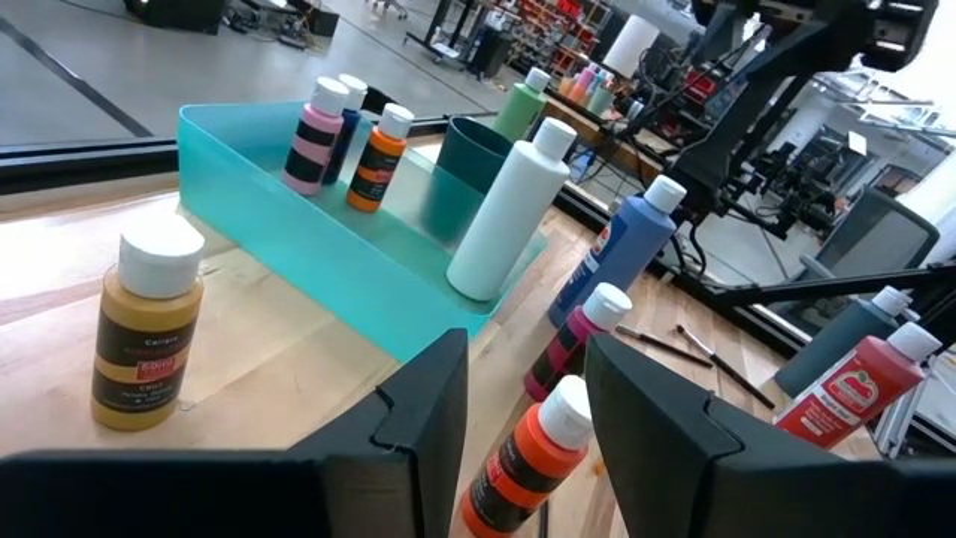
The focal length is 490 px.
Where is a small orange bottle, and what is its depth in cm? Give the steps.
Location: (386, 144)
Opposite edges: (358, 208), (402, 108)
Apparent span = sqrt((402 - 358)^2 + (208 - 108)^2) = 109 px
Physical span ≈ 10.7 cm
Depth = focal length * physical span / apparent span = 490 * 10.7 / 109 = 48.1 cm
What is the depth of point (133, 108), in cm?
201.4
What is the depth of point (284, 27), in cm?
343.9
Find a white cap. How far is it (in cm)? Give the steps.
Location: (160, 245)
Opposite edges: (161, 217), (161, 298)
Apparent span = 298 - 217 = 81 px
Physical span ≈ 3.2 cm
Depth = focal length * physical span / apparent span = 490 * 3.2 / 81 = 19.4 cm
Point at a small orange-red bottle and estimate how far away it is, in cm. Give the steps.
Location: (529, 465)
Opposite edges: (508, 438), (558, 485)
Apparent span = sqrt((558 - 508)^2 + (485 - 438)^2) = 69 px
Physical span ≈ 3.2 cm
Depth = focal length * physical span / apparent span = 490 * 3.2 / 69 = 22.7 cm
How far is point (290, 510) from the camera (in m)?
0.035
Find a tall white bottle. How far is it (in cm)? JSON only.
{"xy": [532, 174], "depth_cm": 37.1}
